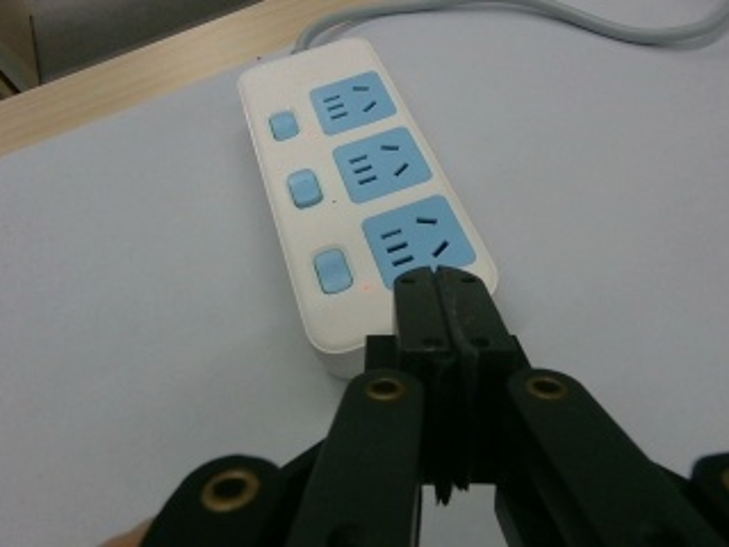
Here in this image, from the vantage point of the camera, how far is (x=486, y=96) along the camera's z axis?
0.258m

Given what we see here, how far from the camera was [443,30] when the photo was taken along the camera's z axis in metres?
0.293

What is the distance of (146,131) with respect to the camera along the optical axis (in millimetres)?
284

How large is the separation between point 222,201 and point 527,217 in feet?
0.477

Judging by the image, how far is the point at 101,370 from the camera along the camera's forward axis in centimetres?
20.8

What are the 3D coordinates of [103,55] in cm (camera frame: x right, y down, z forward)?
(-83.7, -70.2, 163.8)

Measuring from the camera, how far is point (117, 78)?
355 millimetres

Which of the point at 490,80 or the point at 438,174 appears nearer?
the point at 438,174

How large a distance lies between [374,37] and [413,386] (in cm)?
27.7

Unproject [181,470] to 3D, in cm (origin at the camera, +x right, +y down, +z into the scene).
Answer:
(-6.5, 7.1, 18.1)

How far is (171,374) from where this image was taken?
202 mm

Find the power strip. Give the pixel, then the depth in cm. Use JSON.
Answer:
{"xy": [361, 194], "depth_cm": 19.6}

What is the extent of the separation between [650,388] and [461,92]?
0.572 feet

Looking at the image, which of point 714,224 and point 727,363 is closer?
point 727,363

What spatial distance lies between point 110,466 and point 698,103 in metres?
0.306

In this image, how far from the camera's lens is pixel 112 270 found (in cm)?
23.5

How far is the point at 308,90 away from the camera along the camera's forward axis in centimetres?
23.6

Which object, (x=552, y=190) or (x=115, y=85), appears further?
(x=115, y=85)
